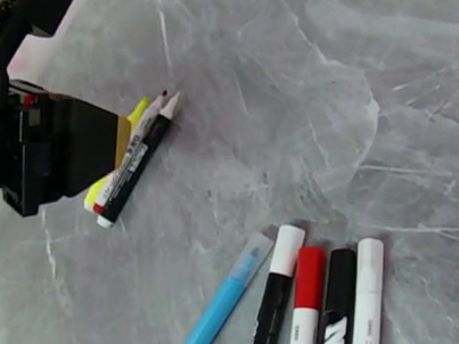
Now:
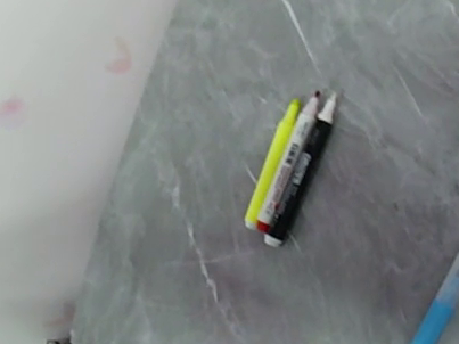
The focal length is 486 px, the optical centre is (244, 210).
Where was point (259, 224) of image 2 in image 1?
[95, 207]
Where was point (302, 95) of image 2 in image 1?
[152, 94]
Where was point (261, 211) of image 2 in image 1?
[99, 194]
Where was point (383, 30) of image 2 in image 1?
[232, 39]
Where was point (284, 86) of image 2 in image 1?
[140, 86]
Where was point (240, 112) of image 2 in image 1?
hidden
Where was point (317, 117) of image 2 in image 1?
[158, 113]
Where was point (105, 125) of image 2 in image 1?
out of view
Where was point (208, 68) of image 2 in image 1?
[86, 70]
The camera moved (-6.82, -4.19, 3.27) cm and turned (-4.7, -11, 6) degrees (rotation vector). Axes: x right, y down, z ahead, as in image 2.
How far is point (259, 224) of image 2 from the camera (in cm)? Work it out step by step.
Match in image 1: (95, 207)
Lens distortion: too large to triangulate
Depth ≈ 41.7 cm
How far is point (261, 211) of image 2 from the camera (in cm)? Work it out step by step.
Match in image 1: (99, 194)
Lens distortion: too large to triangulate
Depth ≈ 41.6 cm
